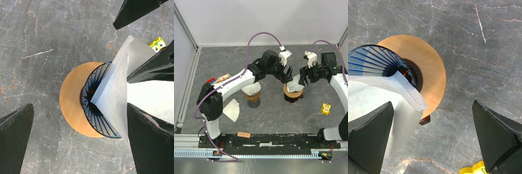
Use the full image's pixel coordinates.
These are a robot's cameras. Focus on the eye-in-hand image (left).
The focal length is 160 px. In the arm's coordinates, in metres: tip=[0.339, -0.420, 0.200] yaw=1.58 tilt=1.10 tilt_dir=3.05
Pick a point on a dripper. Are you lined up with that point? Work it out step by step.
Dripper: at (94, 108)
Going straight down, the gripper lands at: (67, 112)
Gap right in the picture ≈ 0.029 m
Gap up in the picture ≈ 0.003 m
Picture right, in the arm's axes = (cos(yaw), sin(yaw)) = (cos(1.58), sin(1.58)) = (-0.009, 1.000)
Picture up, in the arm's axes = (-sin(yaw), cos(yaw)) = (-1.000, -0.009)
Move = gap right × picture right + gap up × picture up = 0.029 × (-0.009, 1.000) + 0.003 × (-1.000, -0.009) = (-0.003, 0.029) m
New position = tip + move = (0.339, -0.420) + (-0.003, 0.029) = (0.336, -0.391) m
Length of the move = √((-0.003)² + 0.029²) = 0.029 m
Lined up (within 0.02 m)? 0.029 ≥ 0.02, so no
